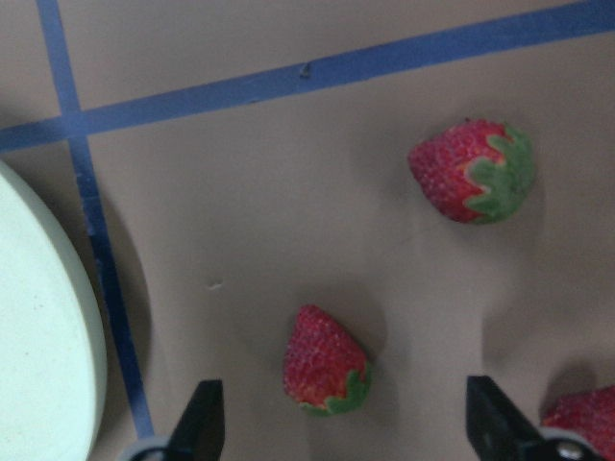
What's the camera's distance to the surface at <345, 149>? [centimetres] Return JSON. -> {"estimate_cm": 15.6}
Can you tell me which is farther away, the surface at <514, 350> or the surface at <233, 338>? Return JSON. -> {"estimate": "surface at <233, 338>"}
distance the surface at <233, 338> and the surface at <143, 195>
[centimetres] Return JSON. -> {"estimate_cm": 6.8}
